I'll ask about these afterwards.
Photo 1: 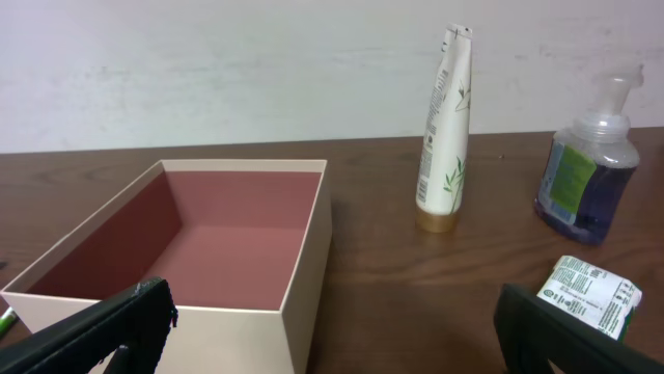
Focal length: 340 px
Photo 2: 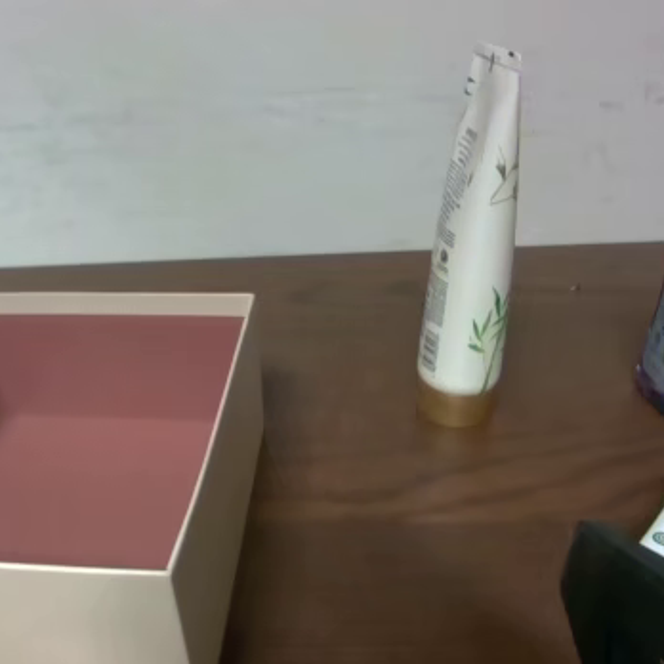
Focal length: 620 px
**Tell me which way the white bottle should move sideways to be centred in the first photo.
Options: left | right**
left

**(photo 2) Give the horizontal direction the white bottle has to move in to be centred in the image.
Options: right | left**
left

